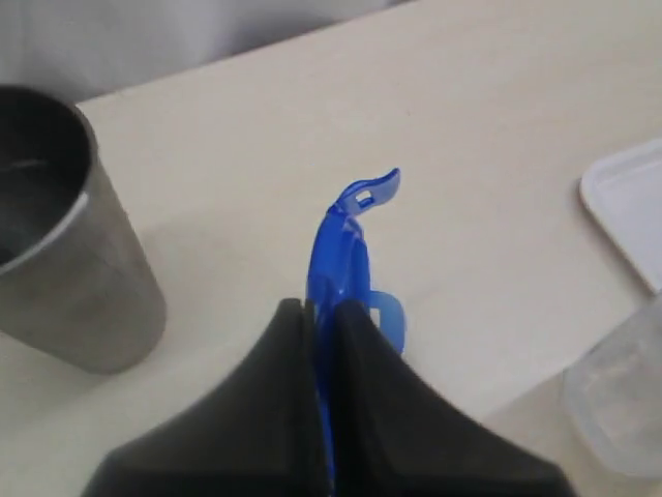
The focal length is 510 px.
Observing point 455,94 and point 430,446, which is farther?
point 455,94

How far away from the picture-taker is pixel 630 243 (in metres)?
0.333

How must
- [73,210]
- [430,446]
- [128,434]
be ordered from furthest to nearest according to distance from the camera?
1. [128,434]
2. [73,210]
3. [430,446]

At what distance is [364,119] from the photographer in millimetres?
394

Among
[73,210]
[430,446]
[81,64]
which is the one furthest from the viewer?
[81,64]

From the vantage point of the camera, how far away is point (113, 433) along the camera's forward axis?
0.280m

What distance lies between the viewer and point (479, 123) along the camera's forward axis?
1.281 ft

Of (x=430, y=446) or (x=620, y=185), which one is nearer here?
(x=430, y=446)

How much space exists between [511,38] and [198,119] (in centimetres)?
27.1

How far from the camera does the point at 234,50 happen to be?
17.37 inches

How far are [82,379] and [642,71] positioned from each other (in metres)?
0.466

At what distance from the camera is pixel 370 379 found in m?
0.081

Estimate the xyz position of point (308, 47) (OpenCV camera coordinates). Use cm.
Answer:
(-1.7, -15.2, 43.6)

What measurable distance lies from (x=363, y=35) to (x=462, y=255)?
0.221m

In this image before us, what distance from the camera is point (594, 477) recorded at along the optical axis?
267mm

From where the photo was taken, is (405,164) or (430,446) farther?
(405,164)

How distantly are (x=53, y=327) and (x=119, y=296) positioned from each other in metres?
0.030

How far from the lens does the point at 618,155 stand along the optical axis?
1.192 ft

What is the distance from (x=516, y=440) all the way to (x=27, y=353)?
283 mm

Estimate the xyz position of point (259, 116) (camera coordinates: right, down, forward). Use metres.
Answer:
(-0.054, -0.085, 0.396)

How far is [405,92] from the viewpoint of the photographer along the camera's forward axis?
408mm

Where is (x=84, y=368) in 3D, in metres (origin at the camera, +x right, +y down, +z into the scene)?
(-0.136, 0.079, 0.285)
